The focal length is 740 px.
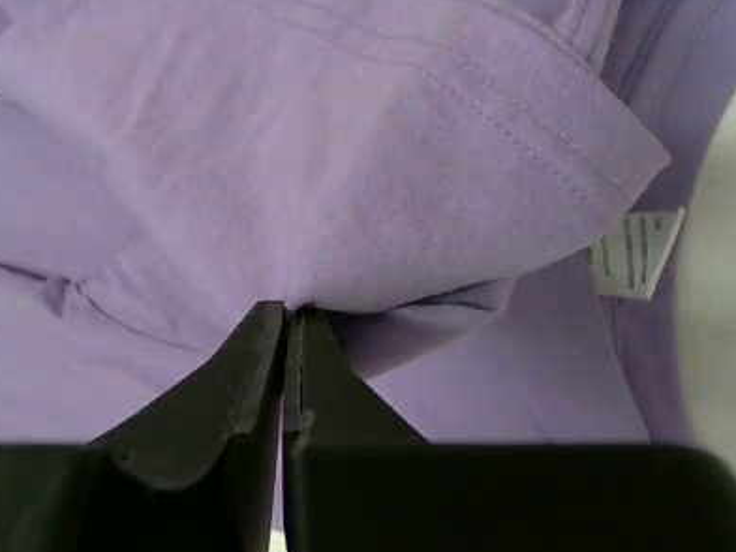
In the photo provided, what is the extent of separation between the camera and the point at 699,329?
0.221 m

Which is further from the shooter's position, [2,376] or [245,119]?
[2,376]

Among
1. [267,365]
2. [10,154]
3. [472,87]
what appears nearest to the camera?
[267,365]

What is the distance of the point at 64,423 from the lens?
0.352m

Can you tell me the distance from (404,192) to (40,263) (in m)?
0.235

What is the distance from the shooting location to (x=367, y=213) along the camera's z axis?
148 mm

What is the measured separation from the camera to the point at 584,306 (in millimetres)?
227

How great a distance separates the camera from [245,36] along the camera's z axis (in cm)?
20.5

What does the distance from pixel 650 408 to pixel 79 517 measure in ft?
0.728

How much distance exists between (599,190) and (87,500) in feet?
0.450

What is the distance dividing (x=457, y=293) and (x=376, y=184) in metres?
0.028

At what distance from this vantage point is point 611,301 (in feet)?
0.743

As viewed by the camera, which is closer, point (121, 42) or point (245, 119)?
point (245, 119)

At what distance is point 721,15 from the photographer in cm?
19.2

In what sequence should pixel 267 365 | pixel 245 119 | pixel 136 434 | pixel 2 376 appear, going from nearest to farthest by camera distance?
1. pixel 136 434
2. pixel 267 365
3. pixel 245 119
4. pixel 2 376

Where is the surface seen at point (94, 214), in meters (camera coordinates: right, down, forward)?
(-0.115, -0.026, 0.301)

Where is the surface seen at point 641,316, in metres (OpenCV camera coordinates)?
(0.081, 0.012, 0.225)

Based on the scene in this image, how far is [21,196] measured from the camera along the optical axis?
316 mm

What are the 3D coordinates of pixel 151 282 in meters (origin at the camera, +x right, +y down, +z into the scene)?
(-0.090, 0.003, 0.299)

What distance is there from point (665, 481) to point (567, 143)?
127 millimetres

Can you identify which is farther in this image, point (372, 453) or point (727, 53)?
point (727, 53)

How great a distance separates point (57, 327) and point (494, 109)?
251 mm

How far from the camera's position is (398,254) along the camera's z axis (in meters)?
0.145
